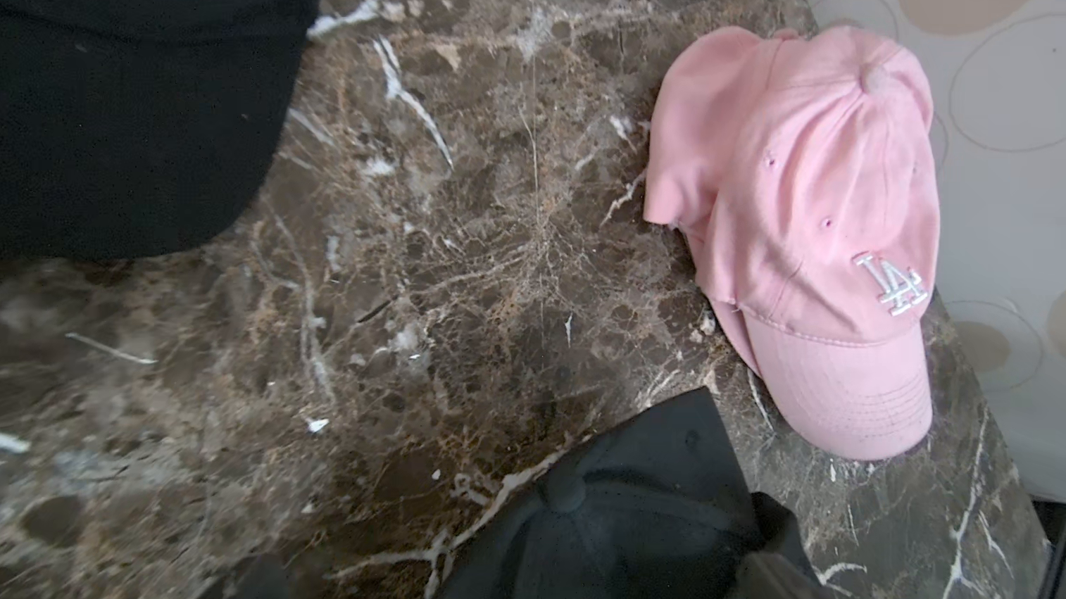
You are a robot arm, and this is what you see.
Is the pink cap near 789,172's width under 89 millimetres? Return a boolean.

false

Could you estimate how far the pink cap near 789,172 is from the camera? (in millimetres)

257 millimetres

